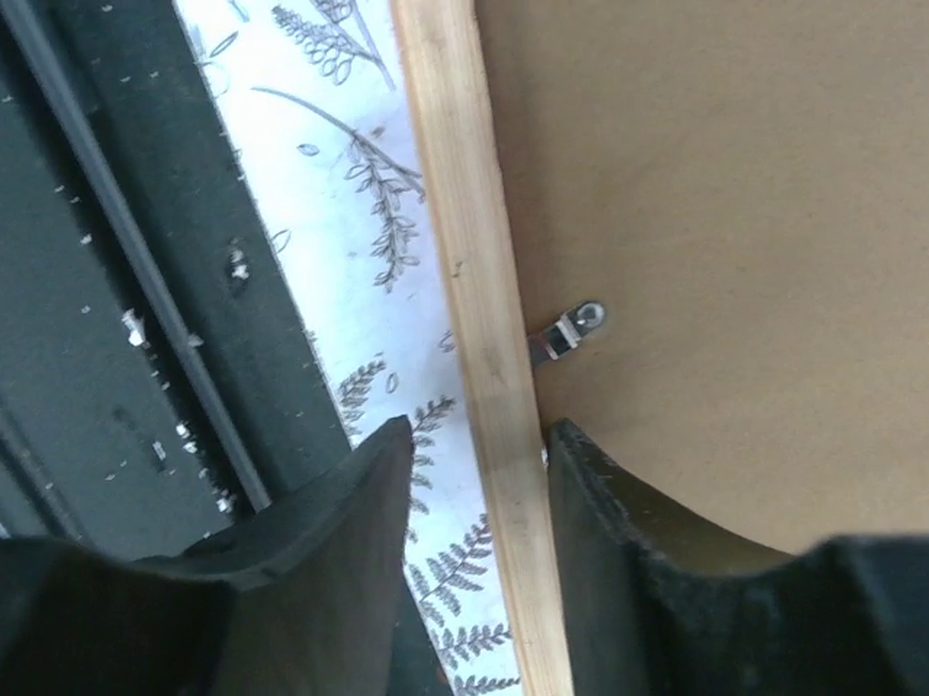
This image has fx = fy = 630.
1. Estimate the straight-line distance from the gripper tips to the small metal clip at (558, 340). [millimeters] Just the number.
30
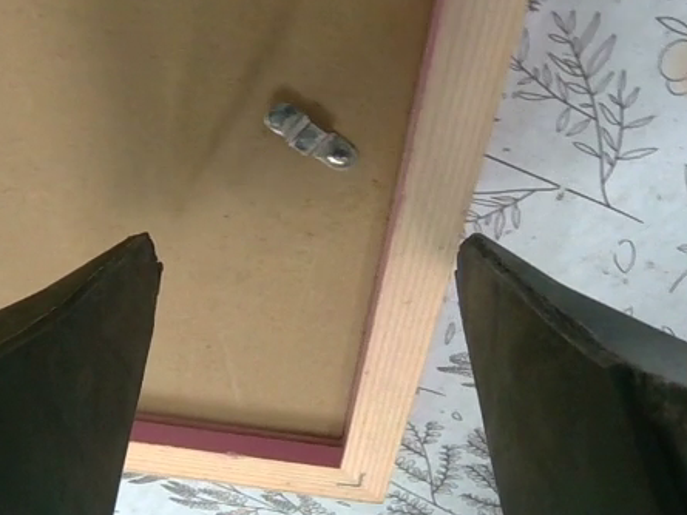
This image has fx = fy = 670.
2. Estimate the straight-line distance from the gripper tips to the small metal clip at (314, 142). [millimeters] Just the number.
25
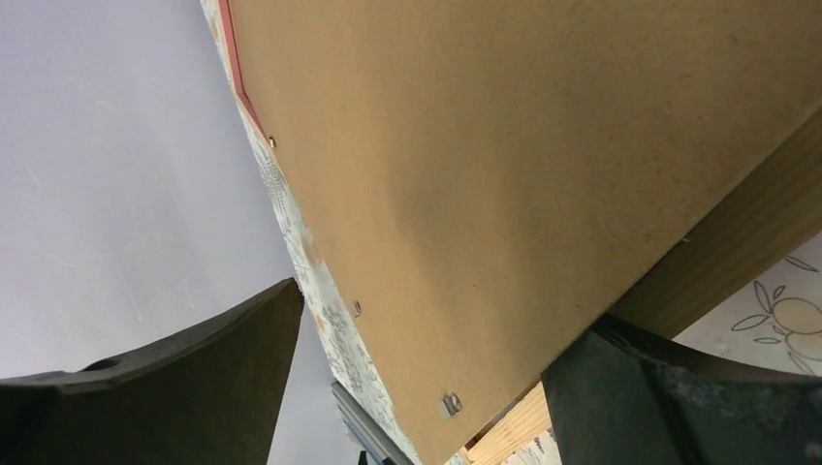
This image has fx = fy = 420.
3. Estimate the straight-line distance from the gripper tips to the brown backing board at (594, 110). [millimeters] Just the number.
82
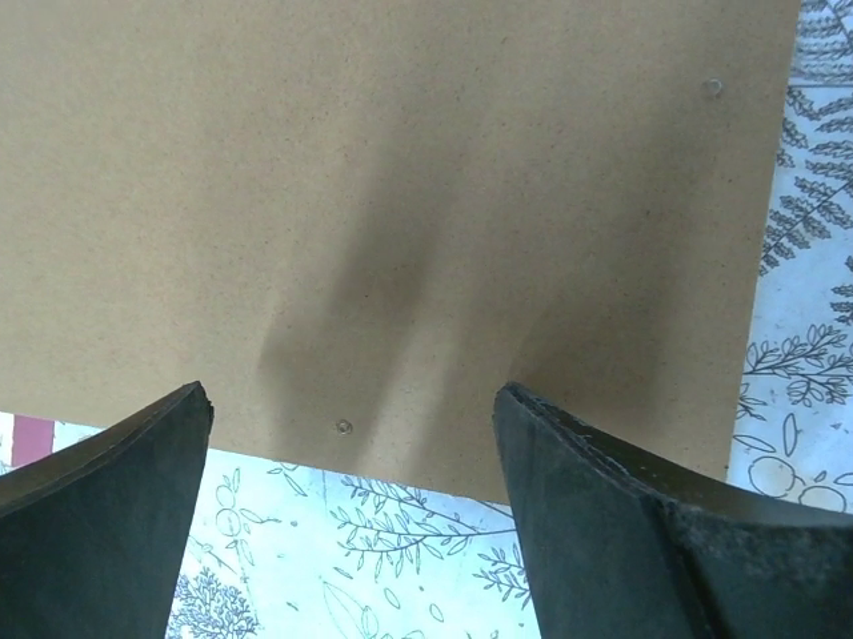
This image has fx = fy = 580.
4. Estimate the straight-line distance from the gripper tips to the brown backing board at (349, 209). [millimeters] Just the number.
52
